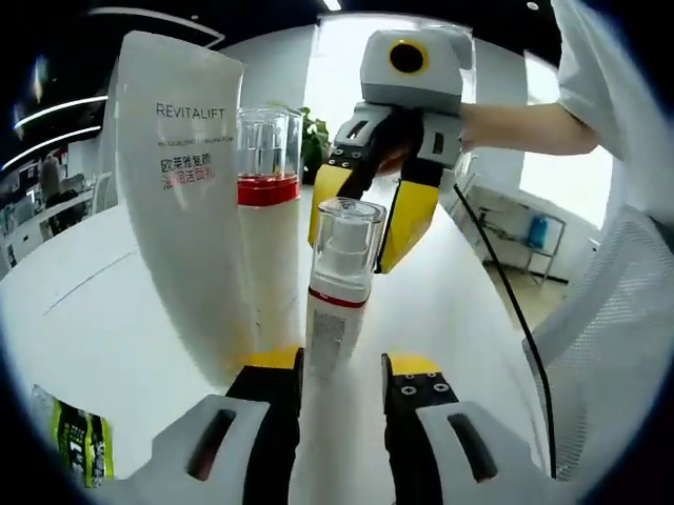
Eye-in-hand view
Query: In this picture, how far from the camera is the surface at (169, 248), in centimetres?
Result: Roughly 5.5 centimetres from the viewpoint.
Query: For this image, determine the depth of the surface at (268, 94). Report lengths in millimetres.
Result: 1997 millimetres, roughly.
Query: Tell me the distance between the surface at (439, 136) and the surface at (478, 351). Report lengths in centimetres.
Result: Roughly 18.9 centimetres.
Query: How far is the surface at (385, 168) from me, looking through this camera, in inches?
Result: It's 7.3 inches away.
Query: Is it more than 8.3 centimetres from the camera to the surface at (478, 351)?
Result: Yep
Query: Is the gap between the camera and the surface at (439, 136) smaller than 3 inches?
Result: Nope
